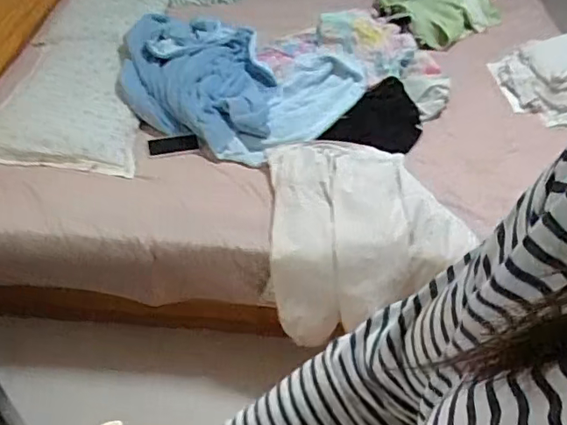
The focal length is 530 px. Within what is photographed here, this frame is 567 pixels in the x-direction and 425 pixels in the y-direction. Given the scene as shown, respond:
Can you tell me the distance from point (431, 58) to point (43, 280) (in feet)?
5.06

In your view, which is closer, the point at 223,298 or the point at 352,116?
the point at 223,298

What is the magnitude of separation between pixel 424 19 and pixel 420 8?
0.09 metres

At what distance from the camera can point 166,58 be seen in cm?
171.9

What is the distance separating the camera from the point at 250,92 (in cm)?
175.8

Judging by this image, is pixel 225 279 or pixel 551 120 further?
pixel 551 120

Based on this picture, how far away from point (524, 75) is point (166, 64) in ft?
4.10

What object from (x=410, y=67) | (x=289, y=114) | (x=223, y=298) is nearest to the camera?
(x=223, y=298)

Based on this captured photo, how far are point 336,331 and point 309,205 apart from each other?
1.174 feet

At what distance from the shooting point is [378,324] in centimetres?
43.5

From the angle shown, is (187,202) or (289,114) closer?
(187,202)

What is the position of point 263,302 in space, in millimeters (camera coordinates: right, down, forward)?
(-59, 260, 1501)

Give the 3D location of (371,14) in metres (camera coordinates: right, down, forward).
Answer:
(0.331, -0.753, 2.090)

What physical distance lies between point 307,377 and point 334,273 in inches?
35.95

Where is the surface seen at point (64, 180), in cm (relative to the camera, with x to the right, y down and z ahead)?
(-61.5, -9.0, 145.7)

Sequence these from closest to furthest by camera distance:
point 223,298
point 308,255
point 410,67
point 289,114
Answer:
1. point 308,255
2. point 223,298
3. point 289,114
4. point 410,67

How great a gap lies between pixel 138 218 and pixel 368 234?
0.60 metres

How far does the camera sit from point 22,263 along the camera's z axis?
1.38 meters

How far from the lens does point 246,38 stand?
6.184 feet

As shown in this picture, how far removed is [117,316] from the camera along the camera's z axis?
5.248ft

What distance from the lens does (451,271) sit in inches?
15.21

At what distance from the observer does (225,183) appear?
151.1 cm

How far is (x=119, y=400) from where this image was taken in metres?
1.55
